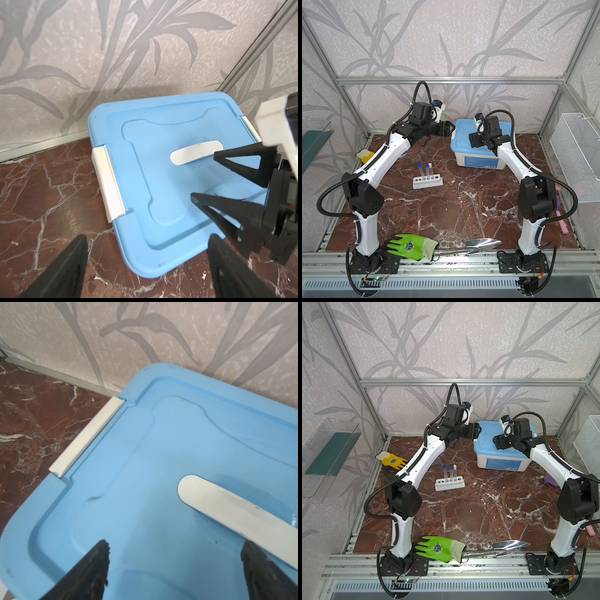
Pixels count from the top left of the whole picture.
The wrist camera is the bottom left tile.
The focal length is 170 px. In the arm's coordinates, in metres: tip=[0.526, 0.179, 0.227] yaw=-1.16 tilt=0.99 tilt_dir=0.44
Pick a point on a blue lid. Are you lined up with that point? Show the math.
Blue lid: at (199, 443)
Going straight down, the gripper lands at: (173, 549)
Offset right in the image ≈ 0.025 m
Offset up in the image ≈ 0.082 m
Image right, in the arm's axes = (cos(yaw), sin(yaw)) = (cos(-1.16), sin(-1.16)) = (0.399, -0.917)
Image up, in the arm's axes = (-sin(yaw), cos(yaw)) = (0.917, 0.399)
Move = offset right × image right + offset up × image up = 0.025 × (0.399, -0.917) + 0.082 × (0.917, 0.399) = (0.085, 0.010) m
New position = tip + move = (0.526, 0.179) + (0.085, 0.010) = (0.611, 0.189) m
Length of the move = √(0.085² + 0.010²) = 0.086 m
Lined up (within 0.02 m)? 0.086 ≥ 0.02, so no
